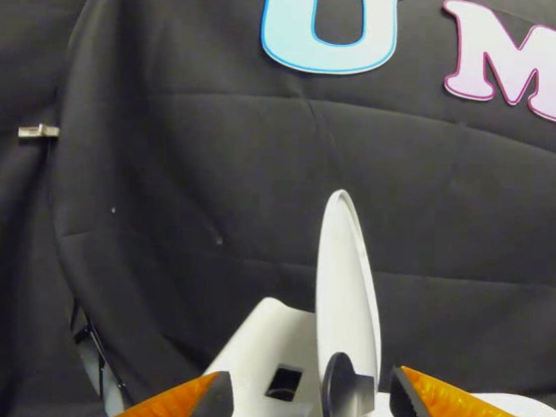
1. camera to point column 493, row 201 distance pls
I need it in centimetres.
61.9
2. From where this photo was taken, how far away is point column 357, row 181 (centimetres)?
66.7
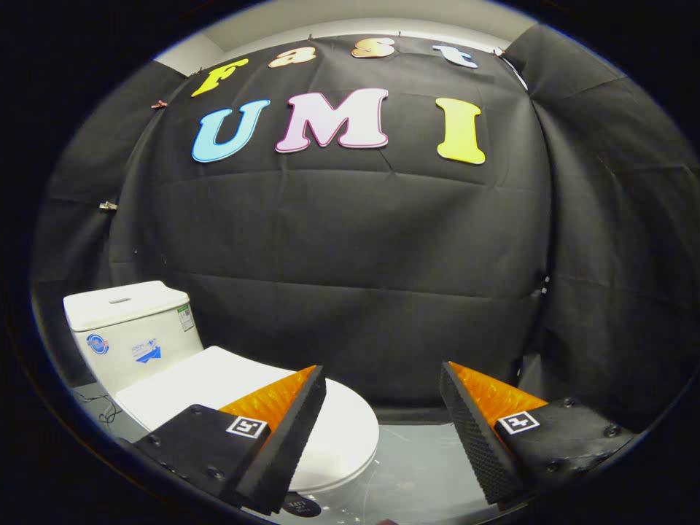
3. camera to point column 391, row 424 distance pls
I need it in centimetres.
62.7
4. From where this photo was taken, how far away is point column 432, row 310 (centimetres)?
66.8
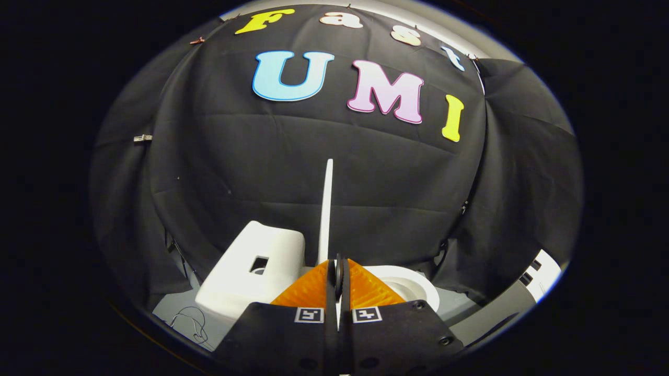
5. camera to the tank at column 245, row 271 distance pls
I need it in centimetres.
28.9
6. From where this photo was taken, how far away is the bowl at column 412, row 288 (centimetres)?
52.3
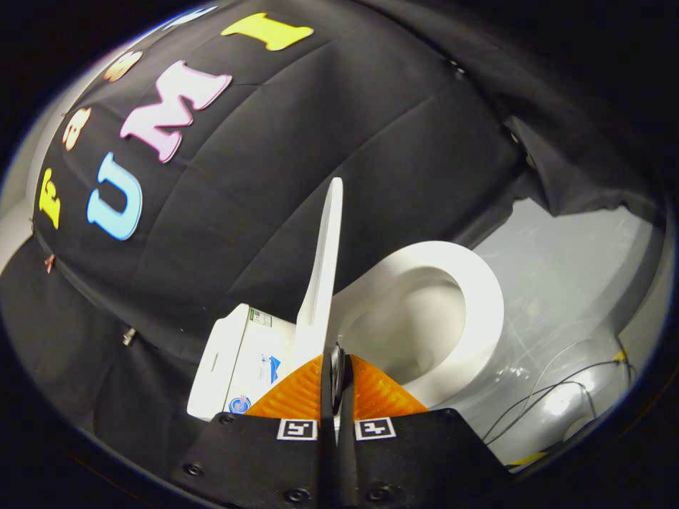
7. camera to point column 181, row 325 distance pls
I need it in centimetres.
85.4
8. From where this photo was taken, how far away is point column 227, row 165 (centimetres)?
59.1
